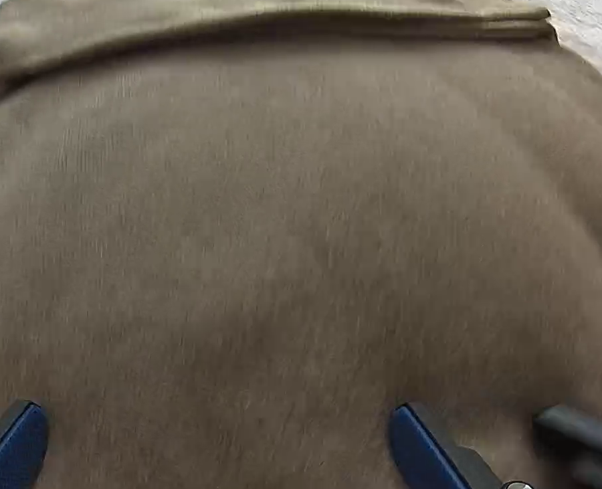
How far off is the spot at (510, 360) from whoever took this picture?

10.7 cm

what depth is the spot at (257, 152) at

13.7 cm

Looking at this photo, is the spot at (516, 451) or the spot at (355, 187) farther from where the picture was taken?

the spot at (355, 187)

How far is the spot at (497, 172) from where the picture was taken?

14.5 cm

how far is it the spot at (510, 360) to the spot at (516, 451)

2.6 cm

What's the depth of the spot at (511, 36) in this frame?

22.7 cm

